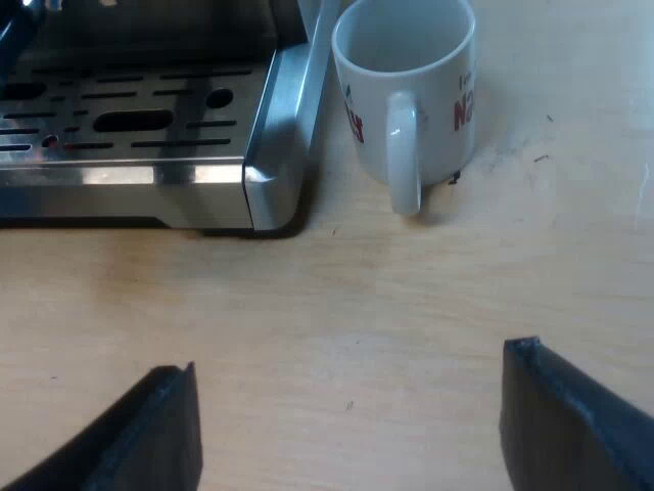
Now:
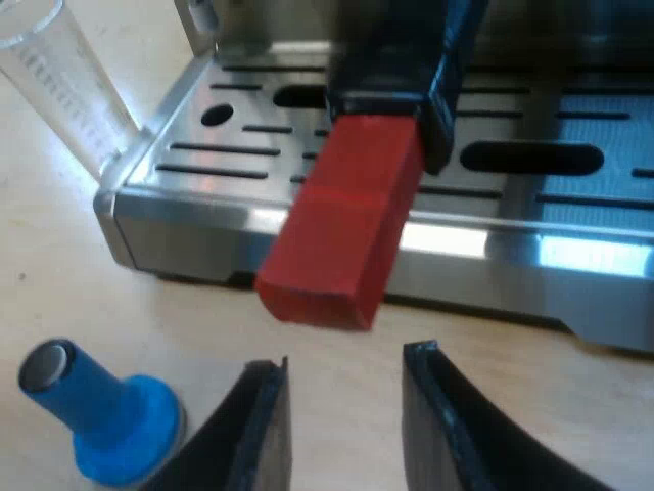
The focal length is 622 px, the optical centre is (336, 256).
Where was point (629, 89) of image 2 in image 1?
[196, 74]
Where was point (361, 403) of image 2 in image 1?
[48, 292]
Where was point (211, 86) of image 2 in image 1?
out of view
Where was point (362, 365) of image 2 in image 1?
[51, 270]
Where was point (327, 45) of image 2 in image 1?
hidden
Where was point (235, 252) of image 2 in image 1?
out of view
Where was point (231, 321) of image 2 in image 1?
out of view
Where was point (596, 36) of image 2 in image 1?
[183, 40]
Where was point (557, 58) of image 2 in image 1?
[161, 56]
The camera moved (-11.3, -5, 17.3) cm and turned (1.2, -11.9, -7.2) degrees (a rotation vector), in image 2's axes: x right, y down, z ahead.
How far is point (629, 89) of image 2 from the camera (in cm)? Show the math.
Match in image 1: (196, 74)
Lens distortion: small
Without the rotation = (196, 74) rotated by (-1.2, 11.9, 7.2) degrees = (350, 84)
Disparity in x = 350 - 629 = -279 px
Pixels from centre = 350 - 336 = 14 px
Depth = (focal length × move right - pixels from centre × move ahead) / disparity = (622 × (-11.3) - 14 × 17.3) / (-279) = (-7028.6 - 242.2) / (-279) = -7270.8 / (-279) = 26.1 cm
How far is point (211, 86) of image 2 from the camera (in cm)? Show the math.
Match in image 1: out of view, so can't triangulate
Estimated depth ≈ 35.8 cm
